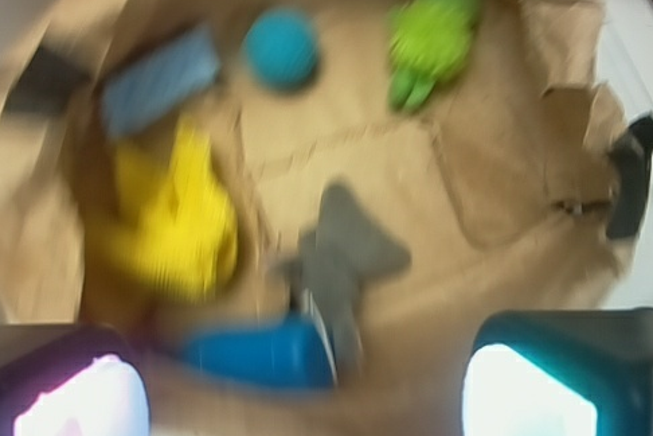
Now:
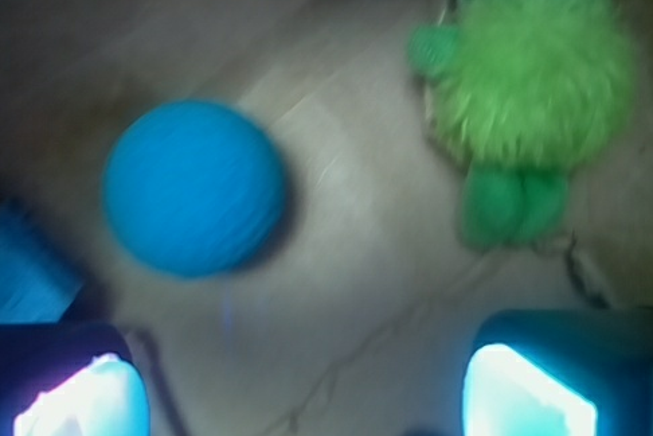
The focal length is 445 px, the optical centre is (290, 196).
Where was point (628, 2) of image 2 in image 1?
[497, 28]
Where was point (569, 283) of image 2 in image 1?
[428, 140]
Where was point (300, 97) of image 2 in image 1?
[338, 27]
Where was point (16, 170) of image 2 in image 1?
[210, 15]
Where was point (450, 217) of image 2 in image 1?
[386, 96]
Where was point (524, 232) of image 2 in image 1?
[409, 100]
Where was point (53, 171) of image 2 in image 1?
[223, 22]
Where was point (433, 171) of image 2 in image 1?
[385, 75]
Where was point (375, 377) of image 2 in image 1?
[331, 152]
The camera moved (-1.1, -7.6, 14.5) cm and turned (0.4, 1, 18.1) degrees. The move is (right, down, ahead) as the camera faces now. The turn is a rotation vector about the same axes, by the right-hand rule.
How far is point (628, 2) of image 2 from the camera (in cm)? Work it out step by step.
Same point in image 1: (497, 28)
Lens distortion: too large to triangulate
Depth by eye ≈ 11.3 cm
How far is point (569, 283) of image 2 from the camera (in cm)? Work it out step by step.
Same point in image 1: (428, 140)
Lens distortion: too large to triangulate
Depth by eye ≈ 11.3 cm
